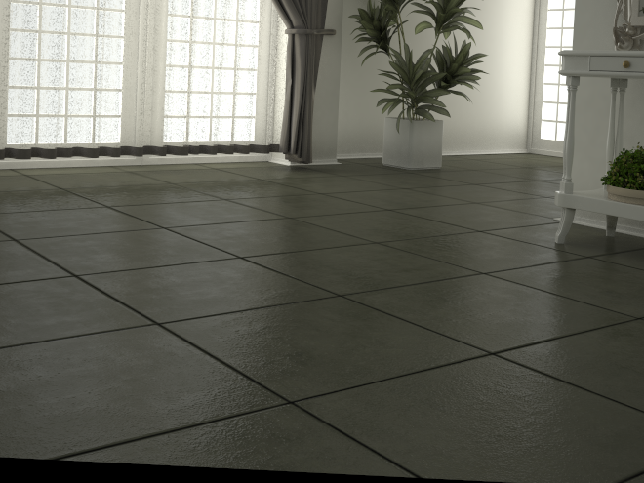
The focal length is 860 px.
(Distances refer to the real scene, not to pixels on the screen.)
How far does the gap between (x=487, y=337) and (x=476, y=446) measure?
68cm

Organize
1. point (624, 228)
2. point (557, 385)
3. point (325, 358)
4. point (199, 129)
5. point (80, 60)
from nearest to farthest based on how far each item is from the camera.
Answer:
1. point (557, 385)
2. point (325, 358)
3. point (624, 228)
4. point (80, 60)
5. point (199, 129)

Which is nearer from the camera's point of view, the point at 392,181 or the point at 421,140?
the point at 392,181

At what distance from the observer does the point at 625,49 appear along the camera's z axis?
3.71m

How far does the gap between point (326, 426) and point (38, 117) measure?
12.6 feet

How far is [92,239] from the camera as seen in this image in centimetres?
330

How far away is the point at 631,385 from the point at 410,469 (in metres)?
0.69

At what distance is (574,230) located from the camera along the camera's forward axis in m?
3.89

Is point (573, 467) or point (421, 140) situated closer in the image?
point (573, 467)

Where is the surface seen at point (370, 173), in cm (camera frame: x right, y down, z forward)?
(33, -46, 580)

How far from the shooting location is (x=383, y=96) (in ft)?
22.5

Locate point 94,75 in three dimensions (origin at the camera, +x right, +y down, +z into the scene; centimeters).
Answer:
(-134, -97, 504)

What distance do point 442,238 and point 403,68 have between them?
8.75 feet

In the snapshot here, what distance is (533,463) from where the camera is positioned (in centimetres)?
156

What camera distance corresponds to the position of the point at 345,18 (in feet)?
21.3

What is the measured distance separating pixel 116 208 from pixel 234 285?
1495mm

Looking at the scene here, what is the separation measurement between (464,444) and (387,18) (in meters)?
4.90

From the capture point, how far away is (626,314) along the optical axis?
2.53 meters

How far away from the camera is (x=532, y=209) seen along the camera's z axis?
449cm

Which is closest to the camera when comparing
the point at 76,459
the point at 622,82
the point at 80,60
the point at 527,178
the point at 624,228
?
the point at 76,459

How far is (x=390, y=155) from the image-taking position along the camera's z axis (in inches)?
247

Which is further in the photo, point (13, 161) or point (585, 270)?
point (13, 161)

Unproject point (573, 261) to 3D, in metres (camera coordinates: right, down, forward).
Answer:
(0.94, 0.08, 3.23)
